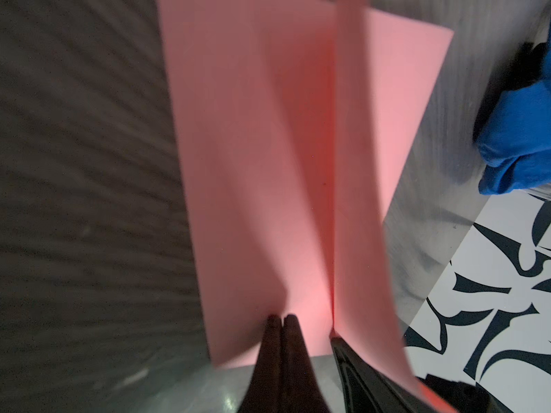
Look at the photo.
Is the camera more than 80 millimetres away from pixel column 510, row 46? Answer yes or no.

yes

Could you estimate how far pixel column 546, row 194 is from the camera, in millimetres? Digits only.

571

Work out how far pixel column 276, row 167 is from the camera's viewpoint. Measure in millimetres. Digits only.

62

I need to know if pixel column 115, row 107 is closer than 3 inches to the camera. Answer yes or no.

yes

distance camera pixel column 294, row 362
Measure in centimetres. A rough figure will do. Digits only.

7

